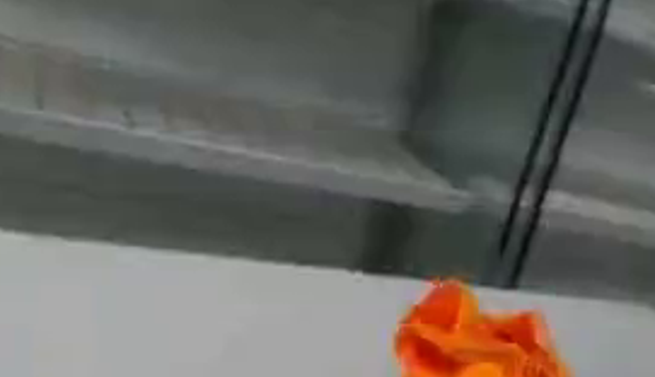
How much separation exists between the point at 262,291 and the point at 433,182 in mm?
824

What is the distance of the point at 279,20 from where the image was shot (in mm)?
1536

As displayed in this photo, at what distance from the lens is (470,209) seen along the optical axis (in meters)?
1.366

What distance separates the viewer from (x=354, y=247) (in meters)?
1.707

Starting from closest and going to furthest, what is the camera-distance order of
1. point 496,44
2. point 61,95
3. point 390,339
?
1. point 390,339
2. point 61,95
3. point 496,44

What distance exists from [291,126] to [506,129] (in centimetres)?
37.7

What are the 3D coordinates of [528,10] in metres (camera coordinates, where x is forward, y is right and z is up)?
(1.313, 0.335, 0.297)

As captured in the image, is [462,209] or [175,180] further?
[175,180]

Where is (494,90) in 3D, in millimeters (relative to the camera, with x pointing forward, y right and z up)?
(1376, 292, 171)

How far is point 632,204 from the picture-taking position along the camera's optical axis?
1.646 m

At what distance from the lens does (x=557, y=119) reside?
4.022 ft

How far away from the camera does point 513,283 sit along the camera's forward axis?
1.297 m

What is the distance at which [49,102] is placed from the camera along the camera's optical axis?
3.850 feet

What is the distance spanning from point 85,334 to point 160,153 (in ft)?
2.369

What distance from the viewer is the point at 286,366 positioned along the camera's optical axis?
48.6 centimetres

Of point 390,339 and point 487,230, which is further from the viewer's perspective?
point 487,230

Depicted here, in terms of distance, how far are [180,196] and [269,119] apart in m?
0.245

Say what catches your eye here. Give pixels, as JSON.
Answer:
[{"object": "orange T-shirt", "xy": [467, 363]}]
